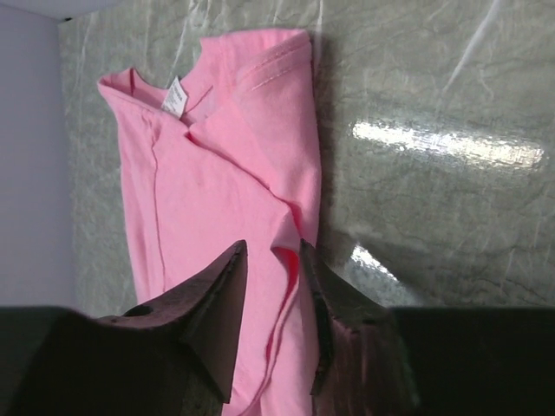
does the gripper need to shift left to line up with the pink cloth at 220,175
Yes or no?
Yes.

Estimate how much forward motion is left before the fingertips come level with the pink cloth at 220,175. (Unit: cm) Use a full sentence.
The forward offset of the pink cloth at 220,175 from the gripper's fingertips along the gripper's pointing direction is 6.8 cm.

